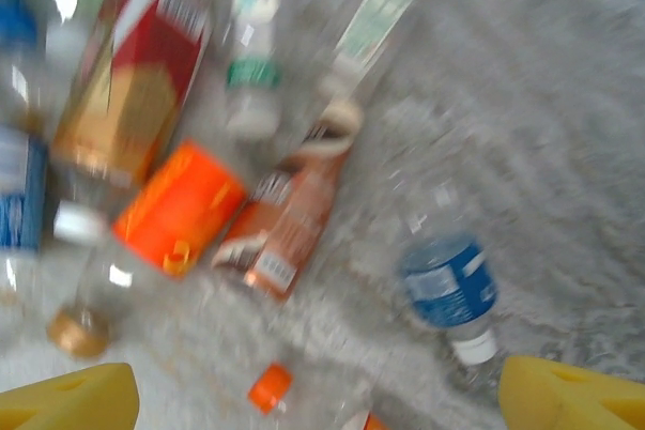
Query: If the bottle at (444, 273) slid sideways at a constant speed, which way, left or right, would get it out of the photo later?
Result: Left.
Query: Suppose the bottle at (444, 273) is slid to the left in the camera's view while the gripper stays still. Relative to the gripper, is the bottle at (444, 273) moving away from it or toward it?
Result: Toward it.
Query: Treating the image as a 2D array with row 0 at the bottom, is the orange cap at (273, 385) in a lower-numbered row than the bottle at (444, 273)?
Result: Yes.
